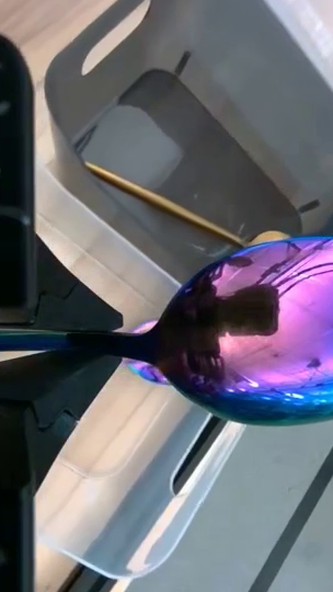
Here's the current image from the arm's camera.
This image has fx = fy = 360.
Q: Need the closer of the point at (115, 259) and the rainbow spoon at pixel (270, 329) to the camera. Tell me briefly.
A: That's the rainbow spoon at pixel (270, 329).
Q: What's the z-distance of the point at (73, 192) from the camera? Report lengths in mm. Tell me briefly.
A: About 246 mm.
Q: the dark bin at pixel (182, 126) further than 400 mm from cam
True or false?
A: False.
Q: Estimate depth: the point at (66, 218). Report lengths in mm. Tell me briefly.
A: I'd say 244 mm.
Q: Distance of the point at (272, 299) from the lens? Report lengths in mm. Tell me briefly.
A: That's 77 mm.
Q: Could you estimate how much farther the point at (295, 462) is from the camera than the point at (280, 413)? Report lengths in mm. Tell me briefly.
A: 1238 mm behind.
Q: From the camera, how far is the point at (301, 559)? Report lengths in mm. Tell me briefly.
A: Approximately 1299 mm.
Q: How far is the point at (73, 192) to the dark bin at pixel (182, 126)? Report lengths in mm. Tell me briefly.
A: Around 100 mm.
